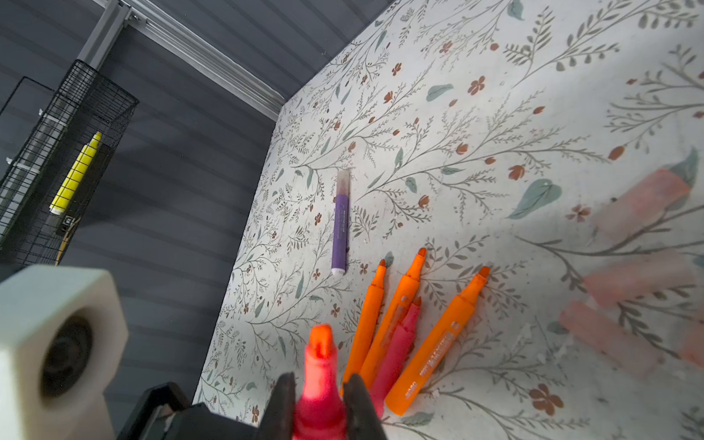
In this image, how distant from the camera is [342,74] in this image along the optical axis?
519 mm

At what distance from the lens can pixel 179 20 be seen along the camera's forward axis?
0.606 meters

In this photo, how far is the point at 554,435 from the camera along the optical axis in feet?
0.524

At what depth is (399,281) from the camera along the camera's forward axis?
26.8cm

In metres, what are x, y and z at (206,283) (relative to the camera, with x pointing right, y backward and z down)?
(-0.316, -0.602, 0.128)

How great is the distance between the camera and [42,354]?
0.054 meters

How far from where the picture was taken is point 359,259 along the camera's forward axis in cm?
31.8

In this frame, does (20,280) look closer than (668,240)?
Yes

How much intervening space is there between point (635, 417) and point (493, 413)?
63 mm

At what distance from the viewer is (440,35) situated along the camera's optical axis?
34.9 cm

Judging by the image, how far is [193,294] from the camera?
0.581 metres

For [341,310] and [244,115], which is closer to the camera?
[341,310]

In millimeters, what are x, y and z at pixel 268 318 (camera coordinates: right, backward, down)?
(-125, -418, 135)

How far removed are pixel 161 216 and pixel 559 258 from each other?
63.8 centimetres

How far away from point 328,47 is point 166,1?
0.342 meters

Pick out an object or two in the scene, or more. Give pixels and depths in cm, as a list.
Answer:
- purple pen (339, 230): 34.3 cm

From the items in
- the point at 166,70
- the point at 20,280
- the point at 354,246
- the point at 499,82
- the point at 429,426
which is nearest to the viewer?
the point at 20,280

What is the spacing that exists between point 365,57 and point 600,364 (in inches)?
17.93
